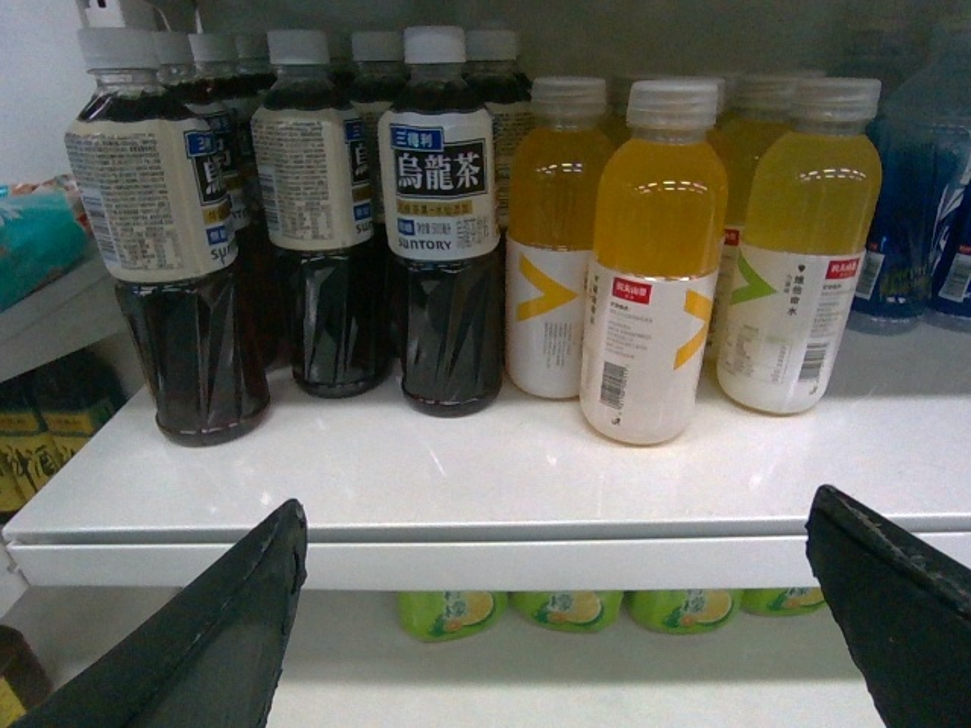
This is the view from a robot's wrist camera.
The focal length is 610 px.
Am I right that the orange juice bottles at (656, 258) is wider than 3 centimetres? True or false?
True

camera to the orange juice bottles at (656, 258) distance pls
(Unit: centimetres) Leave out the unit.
28.9

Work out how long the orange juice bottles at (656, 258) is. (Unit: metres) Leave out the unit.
0.182

